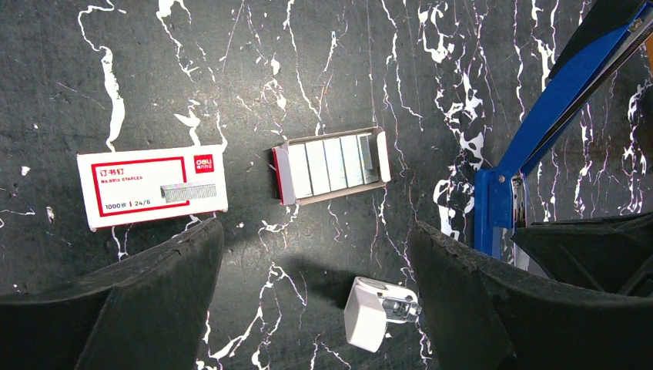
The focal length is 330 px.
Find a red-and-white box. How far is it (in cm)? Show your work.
Position in the image: (143, 185)
Edge pixels: (149, 150), (155, 218)
Apparent span = sqrt((155 - 149)^2 + (218 - 150)^2) = 68 px
Actual span ≈ 3.6 cm
Depth = focal length * actual span / apparent span = 330 * 3.6 / 68 = 17.5 cm
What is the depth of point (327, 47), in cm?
22.0
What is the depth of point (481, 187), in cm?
28.2
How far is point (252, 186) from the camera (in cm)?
21.0
